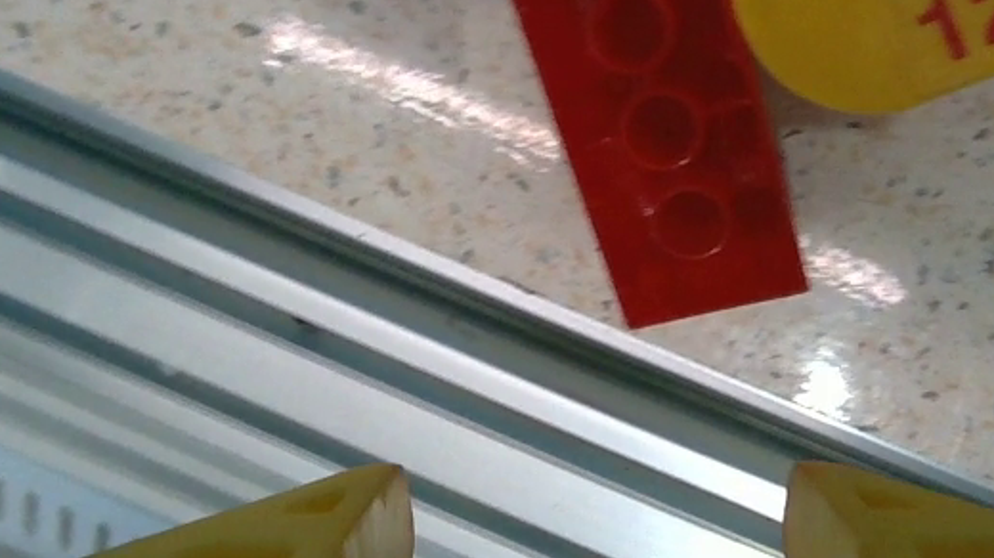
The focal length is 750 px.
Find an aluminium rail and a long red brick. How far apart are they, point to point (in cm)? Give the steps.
Aluminium rail: pixel (354, 333), depth ≈ 17.0 cm
Long red brick: pixel (656, 132), depth ≈ 11.9 cm
Offset in the image plane ≈ 7.5 cm
Depth offset = 17.0 − 11.9 = 5.1 cm
Straight-line distance = √(offset in the image plane² + depth offset²) = √(7.5² + 5.1²) = 9.1 cm
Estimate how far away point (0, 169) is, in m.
0.172
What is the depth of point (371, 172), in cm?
15.3
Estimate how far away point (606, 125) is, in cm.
12.1
